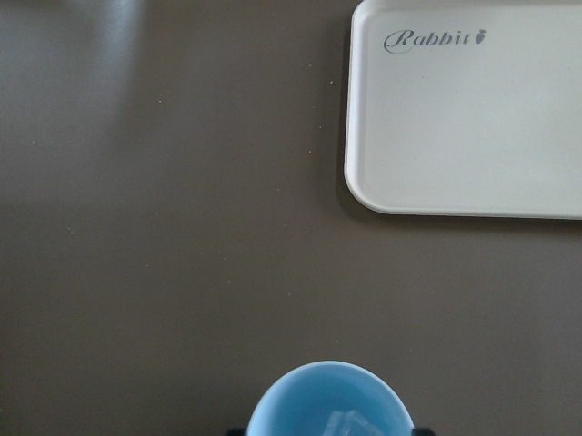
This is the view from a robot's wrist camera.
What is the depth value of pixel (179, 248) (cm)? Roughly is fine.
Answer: 32 cm
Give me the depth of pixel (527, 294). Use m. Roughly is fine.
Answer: 0.28 m
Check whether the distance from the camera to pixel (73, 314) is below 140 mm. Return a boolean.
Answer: false
